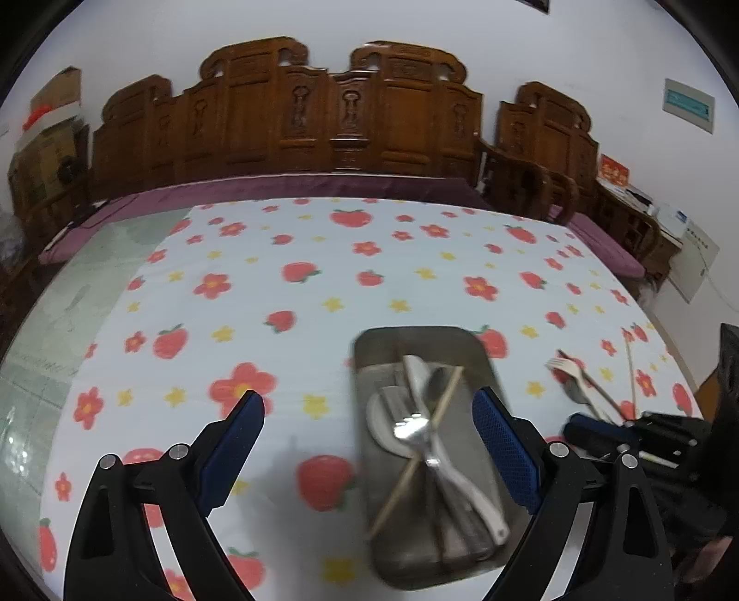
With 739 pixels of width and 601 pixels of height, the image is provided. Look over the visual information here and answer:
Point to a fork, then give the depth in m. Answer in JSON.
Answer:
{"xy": [407, 418], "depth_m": 0.220}

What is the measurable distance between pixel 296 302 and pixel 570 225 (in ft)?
3.843

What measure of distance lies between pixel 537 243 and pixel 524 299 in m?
0.249

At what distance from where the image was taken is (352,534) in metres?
0.168

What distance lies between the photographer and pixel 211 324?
0.305m

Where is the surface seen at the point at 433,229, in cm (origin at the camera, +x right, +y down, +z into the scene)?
(12.3, -16.3, 51.9)

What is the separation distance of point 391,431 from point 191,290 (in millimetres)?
327

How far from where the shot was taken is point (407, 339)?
0.262 m

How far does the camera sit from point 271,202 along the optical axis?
564 millimetres

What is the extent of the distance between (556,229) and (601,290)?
26.9cm

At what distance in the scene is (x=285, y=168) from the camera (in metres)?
1.083

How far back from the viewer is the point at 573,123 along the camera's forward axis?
0.963 m

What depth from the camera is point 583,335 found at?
0.343m

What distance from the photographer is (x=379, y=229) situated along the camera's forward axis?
499 mm

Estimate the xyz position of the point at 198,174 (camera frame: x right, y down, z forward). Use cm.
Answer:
(-79.6, -65.3, 103.6)

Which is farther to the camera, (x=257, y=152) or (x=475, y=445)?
(x=257, y=152)

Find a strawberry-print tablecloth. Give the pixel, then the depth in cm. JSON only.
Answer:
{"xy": [276, 287], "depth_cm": 36.3}

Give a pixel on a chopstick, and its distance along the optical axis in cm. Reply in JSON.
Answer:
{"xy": [406, 477], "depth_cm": 19.3}

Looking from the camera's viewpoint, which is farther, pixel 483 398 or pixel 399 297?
pixel 399 297

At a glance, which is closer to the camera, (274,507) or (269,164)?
(274,507)

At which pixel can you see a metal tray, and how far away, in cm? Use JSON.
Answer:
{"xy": [418, 340], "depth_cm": 26.4}
